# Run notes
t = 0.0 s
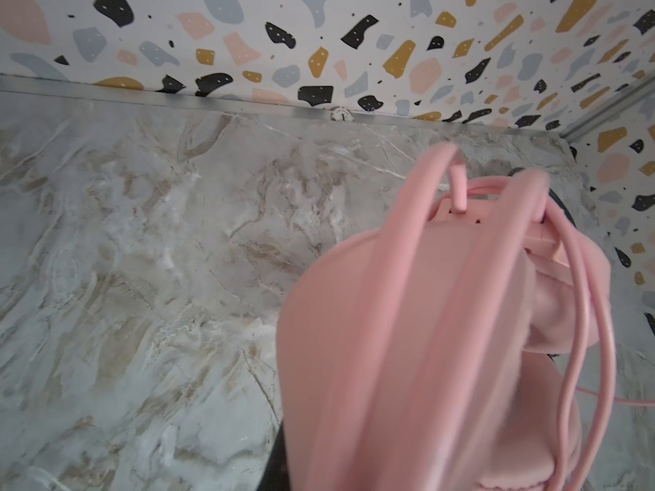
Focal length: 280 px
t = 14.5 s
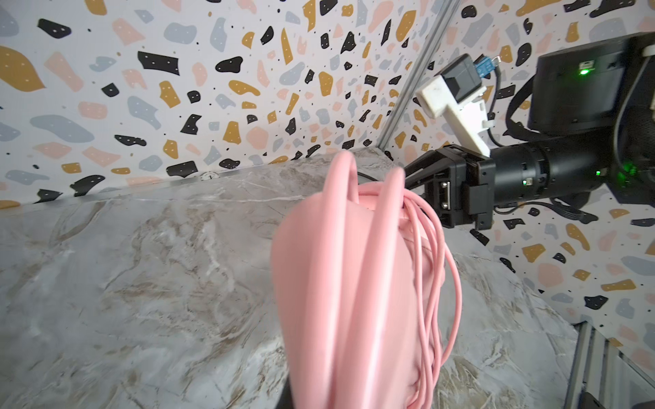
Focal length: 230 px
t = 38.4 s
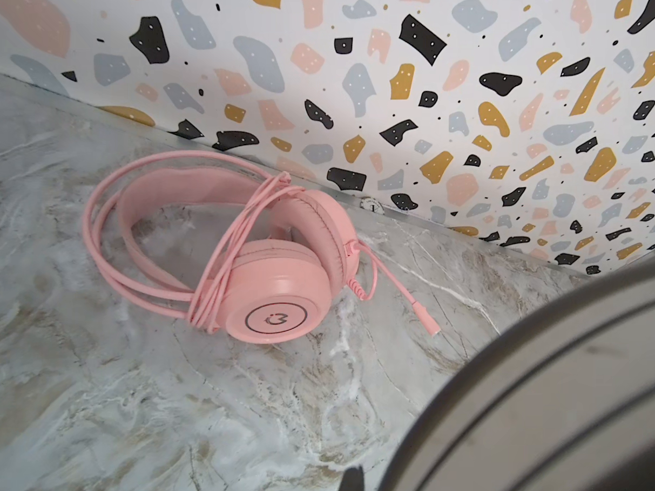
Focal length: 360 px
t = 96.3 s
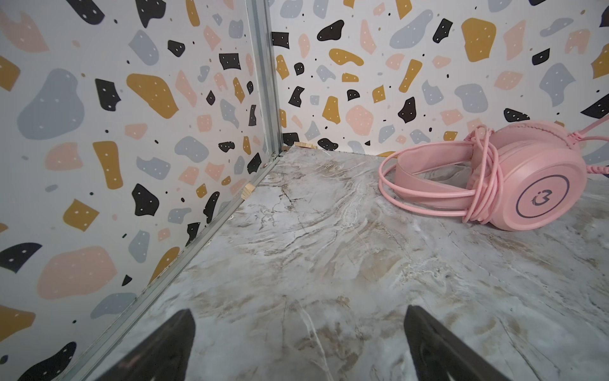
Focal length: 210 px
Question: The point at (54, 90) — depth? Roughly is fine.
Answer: 191 mm.

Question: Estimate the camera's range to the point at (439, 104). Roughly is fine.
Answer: 394 mm.

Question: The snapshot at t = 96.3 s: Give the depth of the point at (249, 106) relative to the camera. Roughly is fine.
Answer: 445 mm.

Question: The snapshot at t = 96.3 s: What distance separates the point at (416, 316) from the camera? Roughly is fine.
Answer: 83 mm.

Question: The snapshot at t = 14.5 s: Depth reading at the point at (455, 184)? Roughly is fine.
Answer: 224 mm.

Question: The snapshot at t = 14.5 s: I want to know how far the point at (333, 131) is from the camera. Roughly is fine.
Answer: 692 mm.

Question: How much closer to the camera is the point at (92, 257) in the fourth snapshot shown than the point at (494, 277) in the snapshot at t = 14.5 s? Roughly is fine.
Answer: 344 mm.

